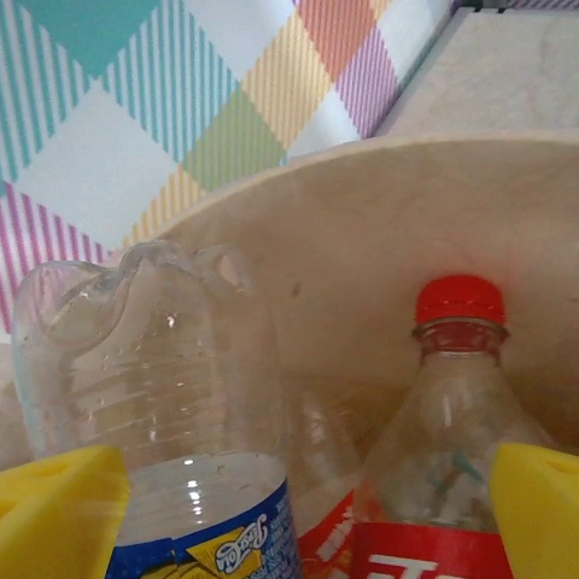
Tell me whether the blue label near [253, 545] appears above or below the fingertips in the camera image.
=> Below.
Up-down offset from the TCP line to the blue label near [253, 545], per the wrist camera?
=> 2.2 cm down.
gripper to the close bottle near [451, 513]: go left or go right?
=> Right.
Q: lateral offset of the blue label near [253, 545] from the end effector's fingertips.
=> 1.1 cm left.
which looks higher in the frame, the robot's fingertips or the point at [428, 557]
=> The robot's fingertips.
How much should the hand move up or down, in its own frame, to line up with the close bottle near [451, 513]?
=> 3.0 cm down.
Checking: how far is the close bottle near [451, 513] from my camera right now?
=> 11.9 cm.
